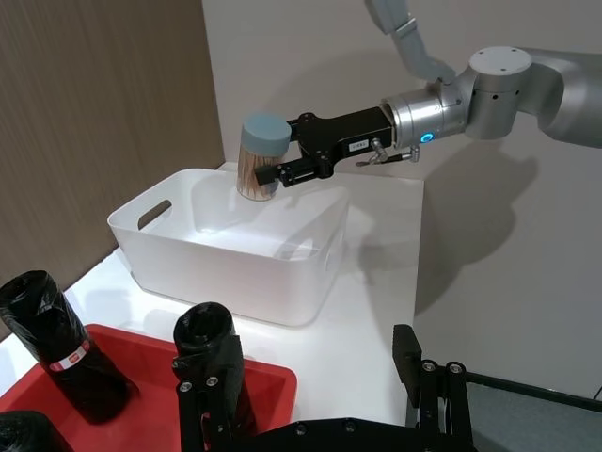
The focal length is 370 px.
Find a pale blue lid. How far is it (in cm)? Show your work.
Pixel: (266, 132)
Endpoints: (242, 131), (290, 139)
Apparent span = sqrt((290 - 242)^2 + (139 - 131)^2) = 49 px
Actual span ≈ 4.9 cm
Distance = focal length * actual span / apparent span = 370 * 4.9 / 49 = 37.0 cm
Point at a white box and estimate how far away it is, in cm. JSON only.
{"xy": [264, 259], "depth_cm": 41.0}
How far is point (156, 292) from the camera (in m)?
0.534
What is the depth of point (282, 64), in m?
0.779
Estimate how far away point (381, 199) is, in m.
0.767
